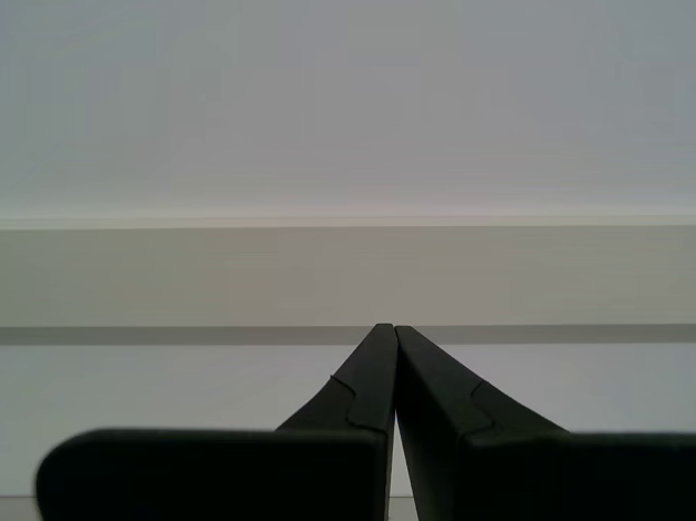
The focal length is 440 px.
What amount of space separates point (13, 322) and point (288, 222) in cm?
28.3

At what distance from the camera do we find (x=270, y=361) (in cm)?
41.4

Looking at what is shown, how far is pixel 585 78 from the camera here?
33.5 cm

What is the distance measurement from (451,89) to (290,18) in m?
0.135

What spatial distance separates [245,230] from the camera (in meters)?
0.375

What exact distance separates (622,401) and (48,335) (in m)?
0.549

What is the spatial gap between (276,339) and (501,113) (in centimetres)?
27.5

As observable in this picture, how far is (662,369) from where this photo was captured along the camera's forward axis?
39.8 centimetres

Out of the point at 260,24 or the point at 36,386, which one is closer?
the point at 260,24

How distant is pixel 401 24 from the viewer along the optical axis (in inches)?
12.88

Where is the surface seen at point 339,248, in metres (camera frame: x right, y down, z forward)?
(-0.008, -0.010, 0.377)

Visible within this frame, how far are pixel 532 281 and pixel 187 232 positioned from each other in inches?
11.95

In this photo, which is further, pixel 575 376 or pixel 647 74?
pixel 575 376

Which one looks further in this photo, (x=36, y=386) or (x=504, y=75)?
(x=36, y=386)

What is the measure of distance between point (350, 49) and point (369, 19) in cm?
2.5

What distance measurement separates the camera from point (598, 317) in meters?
0.388

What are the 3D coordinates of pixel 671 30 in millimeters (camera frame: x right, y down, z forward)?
(242, -172, 323)

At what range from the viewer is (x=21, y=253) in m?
0.389

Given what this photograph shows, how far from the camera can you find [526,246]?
1.218 feet

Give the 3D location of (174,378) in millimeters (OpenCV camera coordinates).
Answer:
(-167, 114, 421)

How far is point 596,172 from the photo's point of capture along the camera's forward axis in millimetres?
356
